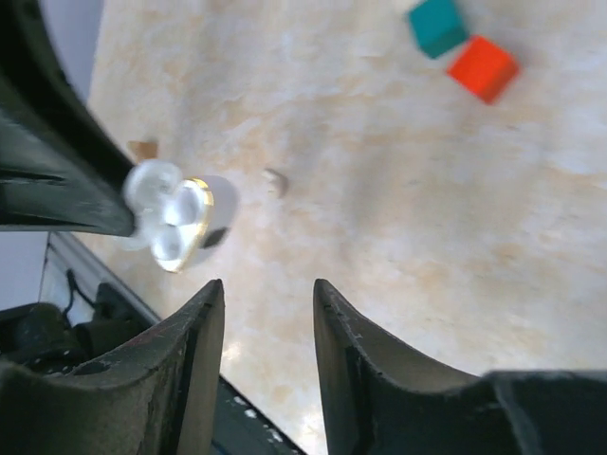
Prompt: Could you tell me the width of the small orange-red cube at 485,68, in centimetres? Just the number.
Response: 3.0

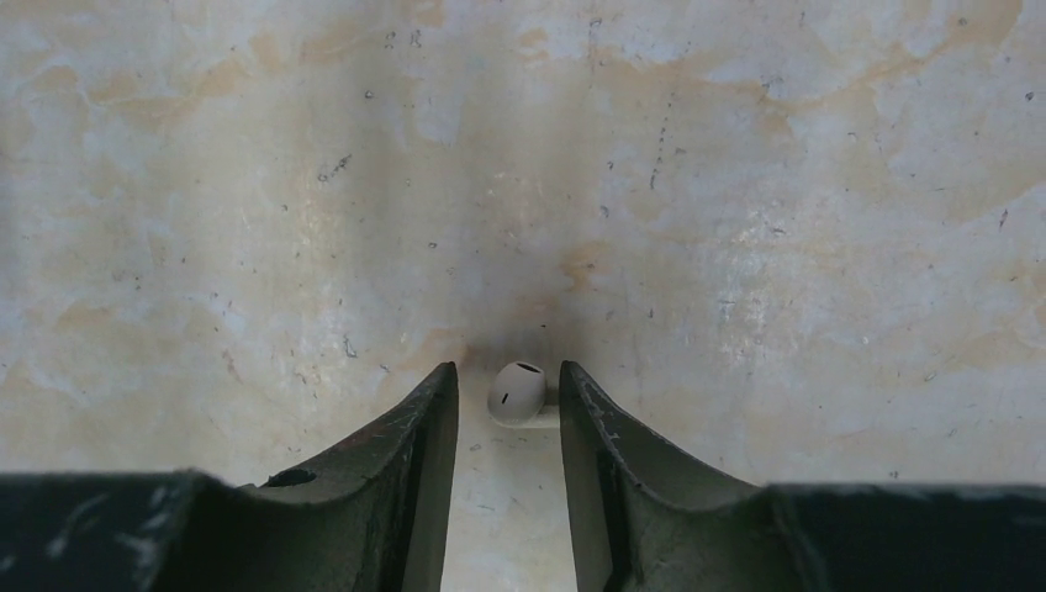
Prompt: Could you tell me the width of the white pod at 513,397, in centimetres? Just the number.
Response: 1.5

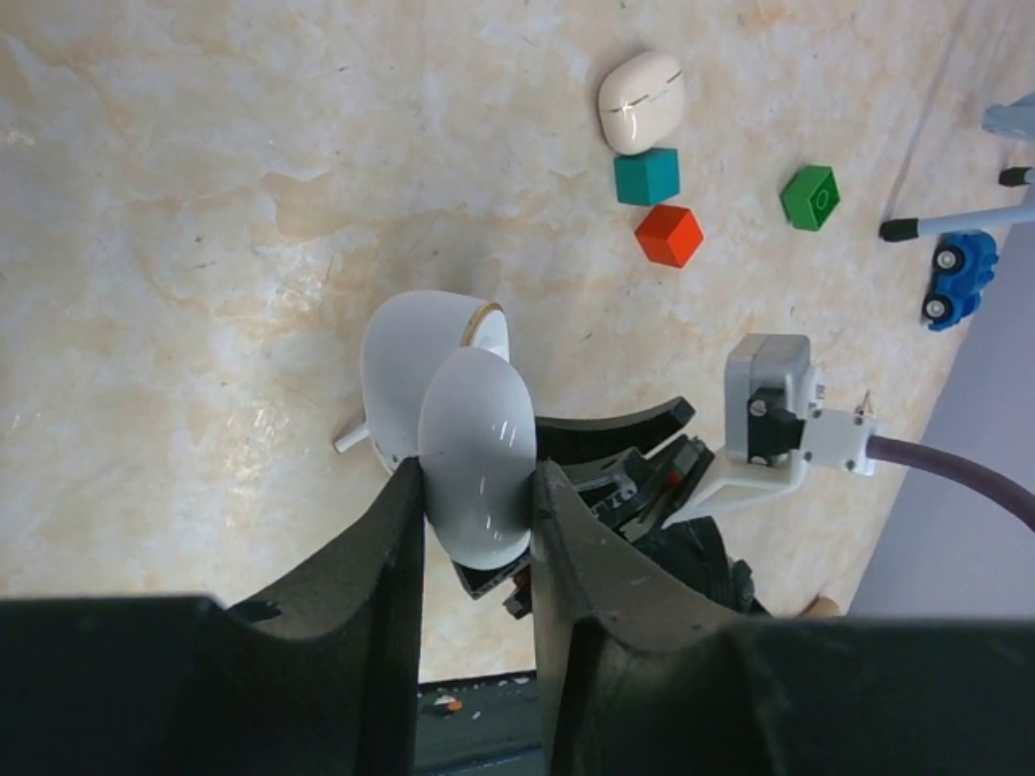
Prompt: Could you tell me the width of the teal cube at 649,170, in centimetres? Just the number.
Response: 3.3

